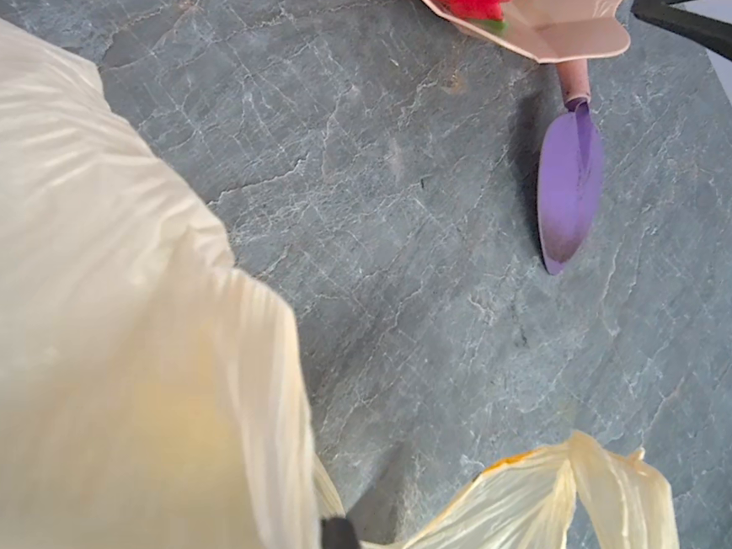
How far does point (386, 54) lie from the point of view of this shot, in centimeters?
~35.5 cm
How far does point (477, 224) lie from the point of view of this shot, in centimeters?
~37.3 cm
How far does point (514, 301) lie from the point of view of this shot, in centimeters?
~38.0 cm
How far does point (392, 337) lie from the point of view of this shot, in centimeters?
~32.8 cm
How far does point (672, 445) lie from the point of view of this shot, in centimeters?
~43.8 cm
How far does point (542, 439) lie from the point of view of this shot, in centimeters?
~37.4 cm
